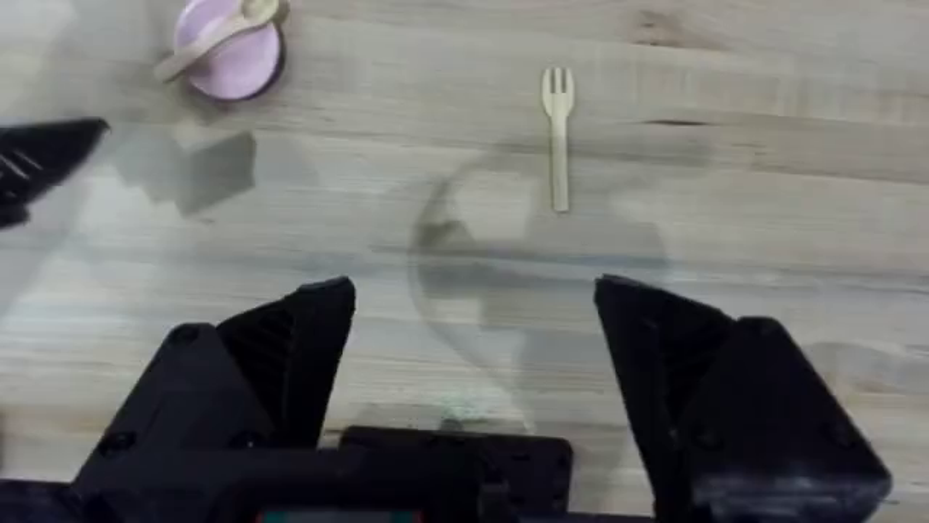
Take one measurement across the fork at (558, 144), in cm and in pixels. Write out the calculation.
Physical span ≈ 11.3 cm
Endpoints: (558, 67), (558, 211)
Span in the image = 211 − 67 = 144 px
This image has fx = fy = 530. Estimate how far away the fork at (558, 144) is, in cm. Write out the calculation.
Distance = focal length × physical span / span in the image = 530 × 11.3 / 144 = 41.6 cm
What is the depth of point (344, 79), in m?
0.419
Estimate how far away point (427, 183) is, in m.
0.432
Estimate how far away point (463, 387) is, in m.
0.458
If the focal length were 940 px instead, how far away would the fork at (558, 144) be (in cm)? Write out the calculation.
Distance = focal length × physical span / span in the image = 940 × 11.3 / 144 = 73.8 cm
